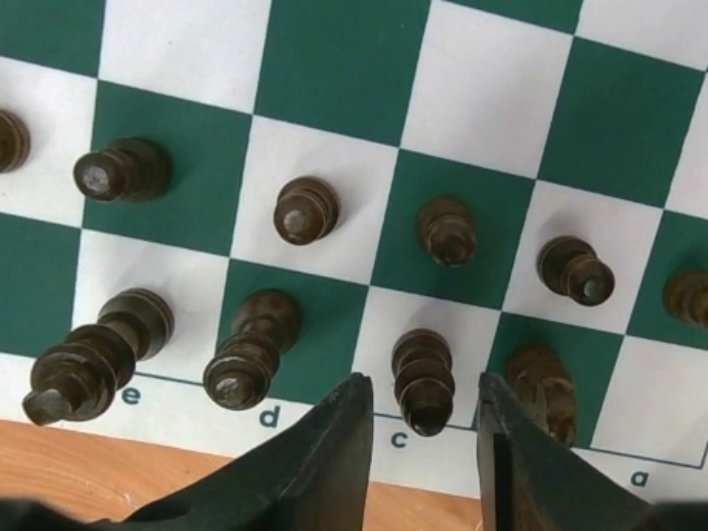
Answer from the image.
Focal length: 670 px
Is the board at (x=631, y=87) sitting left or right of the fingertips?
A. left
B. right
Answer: B
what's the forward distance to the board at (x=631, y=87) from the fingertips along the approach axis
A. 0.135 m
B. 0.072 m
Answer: B
